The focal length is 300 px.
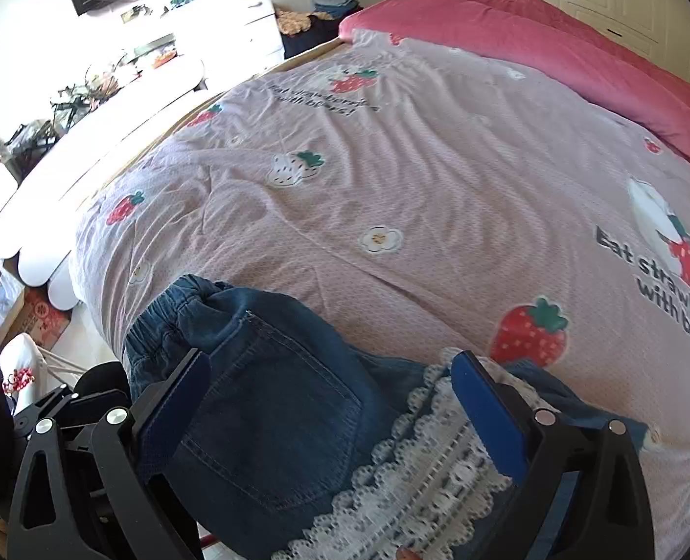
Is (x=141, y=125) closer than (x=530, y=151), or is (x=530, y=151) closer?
(x=530, y=151)

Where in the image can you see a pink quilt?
(553, 56)

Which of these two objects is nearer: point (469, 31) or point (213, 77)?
point (469, 31)

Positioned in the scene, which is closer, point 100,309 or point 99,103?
point 100,309

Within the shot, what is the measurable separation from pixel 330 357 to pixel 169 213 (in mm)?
291

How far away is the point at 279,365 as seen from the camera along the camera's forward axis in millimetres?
178

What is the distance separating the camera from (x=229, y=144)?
1.293 ft

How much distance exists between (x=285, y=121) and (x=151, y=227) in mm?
251

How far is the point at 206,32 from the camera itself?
3.080ft

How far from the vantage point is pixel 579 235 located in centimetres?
22.4

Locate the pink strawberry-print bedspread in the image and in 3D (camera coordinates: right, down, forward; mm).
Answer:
[431,168], at (95, -119, 300)

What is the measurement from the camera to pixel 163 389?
7.8 cm

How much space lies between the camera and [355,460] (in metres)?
0.150

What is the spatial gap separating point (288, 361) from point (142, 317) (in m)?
0.122

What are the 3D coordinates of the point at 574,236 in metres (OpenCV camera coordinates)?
(0.223, -0.040, 0.225)

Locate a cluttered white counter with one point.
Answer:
[88, 110]

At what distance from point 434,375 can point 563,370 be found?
10.6 cm

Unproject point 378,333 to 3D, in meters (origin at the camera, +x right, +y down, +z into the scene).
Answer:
(0.024, 0.038, 0.214)

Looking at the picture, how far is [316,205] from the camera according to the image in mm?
297

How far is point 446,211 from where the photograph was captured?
0.880 ft
